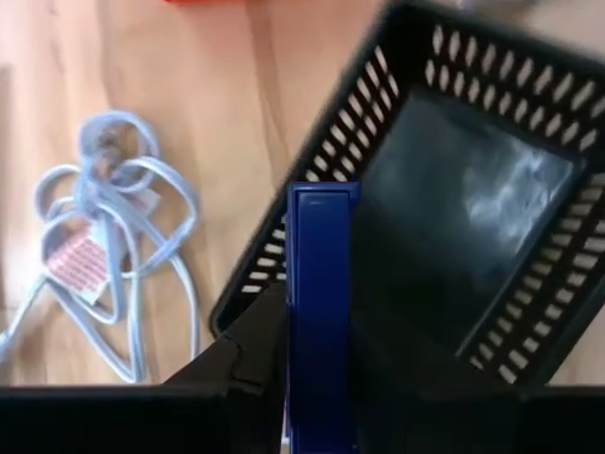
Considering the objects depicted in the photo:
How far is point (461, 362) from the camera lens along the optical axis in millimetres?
67

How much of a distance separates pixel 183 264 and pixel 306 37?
0.174 meters

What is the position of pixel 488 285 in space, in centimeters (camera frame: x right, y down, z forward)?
(9.7, 3.1, 22.0)

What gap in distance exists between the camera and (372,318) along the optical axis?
84mm

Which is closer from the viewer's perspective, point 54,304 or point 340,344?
point 340,344

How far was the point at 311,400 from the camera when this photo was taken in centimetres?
8.4

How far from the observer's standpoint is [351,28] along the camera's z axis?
262 mm

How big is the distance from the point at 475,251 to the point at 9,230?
372 millimetres

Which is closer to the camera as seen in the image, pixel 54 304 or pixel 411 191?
pixel 411 191

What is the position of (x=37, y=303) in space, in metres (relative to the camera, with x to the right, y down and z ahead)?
(-0.216, 0.062, 0.315)

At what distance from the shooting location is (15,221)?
1.121 feet

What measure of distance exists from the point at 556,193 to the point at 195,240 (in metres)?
0.213

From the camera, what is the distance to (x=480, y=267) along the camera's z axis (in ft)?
0.728

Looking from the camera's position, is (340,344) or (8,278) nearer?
(340,344)

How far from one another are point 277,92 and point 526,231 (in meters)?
0.171

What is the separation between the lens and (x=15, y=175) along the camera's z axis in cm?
34.7

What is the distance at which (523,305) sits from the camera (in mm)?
200
